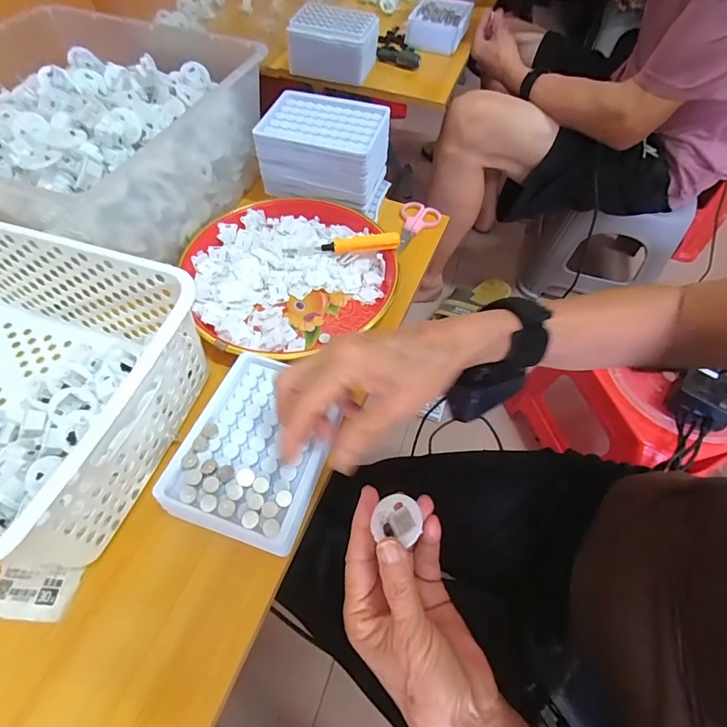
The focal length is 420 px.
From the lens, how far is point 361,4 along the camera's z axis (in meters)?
0.847

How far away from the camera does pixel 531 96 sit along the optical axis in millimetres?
698

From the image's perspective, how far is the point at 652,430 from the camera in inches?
24.40

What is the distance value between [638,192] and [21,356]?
3.184 ft

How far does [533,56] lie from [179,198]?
3.321 ft

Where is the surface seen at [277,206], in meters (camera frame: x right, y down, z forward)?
(-0.100, -0.184, 0.485)

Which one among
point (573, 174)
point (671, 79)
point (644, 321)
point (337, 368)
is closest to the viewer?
point (337, 368)

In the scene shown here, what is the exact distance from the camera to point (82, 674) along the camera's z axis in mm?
269

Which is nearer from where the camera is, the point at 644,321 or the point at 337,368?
the point at 337,368

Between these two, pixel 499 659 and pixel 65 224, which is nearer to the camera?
pixel 65 224

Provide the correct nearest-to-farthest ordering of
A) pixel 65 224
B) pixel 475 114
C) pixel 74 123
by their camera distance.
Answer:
pixel 65 224
pixel 74 123
pixel 475 114

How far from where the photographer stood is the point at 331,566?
0.507 meters

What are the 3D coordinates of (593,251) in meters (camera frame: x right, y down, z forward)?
(0.748, -0.367, 1.345)

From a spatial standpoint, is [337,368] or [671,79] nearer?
[337,368]

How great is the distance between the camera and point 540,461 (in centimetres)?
47.1

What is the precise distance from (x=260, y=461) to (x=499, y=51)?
0.824 meters

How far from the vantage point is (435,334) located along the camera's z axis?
0.266 m

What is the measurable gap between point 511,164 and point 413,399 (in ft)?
2.190

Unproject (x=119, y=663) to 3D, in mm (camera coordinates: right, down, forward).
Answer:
(-152, 187, 274)

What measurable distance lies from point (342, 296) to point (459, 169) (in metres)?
0.470

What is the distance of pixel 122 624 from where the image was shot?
0.286 metres

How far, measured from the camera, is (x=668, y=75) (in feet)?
1.847

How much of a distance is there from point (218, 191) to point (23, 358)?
9.98 inches
